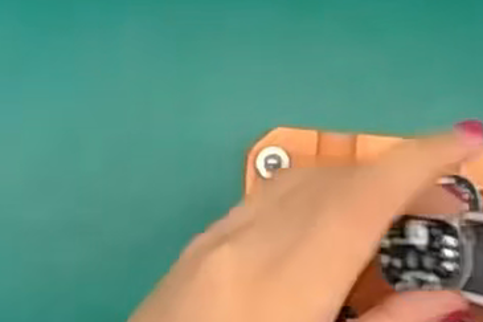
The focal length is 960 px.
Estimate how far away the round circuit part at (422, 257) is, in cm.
30.3
